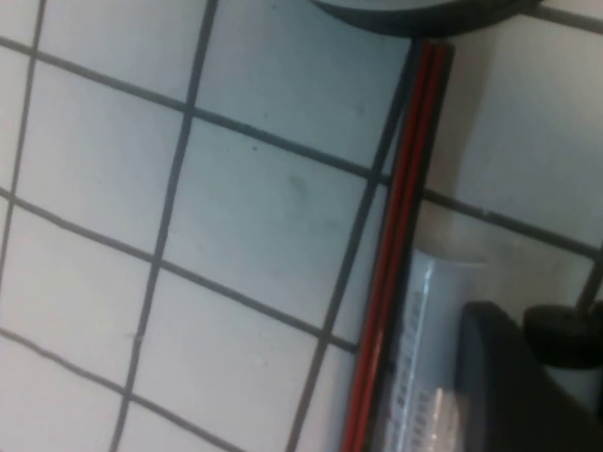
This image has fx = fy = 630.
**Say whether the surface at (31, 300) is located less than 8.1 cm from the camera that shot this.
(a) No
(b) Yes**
a

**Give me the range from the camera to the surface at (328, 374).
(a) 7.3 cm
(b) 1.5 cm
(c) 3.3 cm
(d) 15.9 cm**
d

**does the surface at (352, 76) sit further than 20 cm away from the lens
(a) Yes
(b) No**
b

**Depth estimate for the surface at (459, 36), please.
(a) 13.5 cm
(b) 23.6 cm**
a

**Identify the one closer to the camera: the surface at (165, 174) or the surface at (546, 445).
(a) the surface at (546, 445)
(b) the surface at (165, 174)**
a

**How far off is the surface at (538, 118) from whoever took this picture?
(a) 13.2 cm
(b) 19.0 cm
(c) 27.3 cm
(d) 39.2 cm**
a

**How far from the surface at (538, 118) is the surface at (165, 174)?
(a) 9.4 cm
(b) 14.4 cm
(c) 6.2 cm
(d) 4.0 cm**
a

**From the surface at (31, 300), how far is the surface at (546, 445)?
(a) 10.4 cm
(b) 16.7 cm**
b

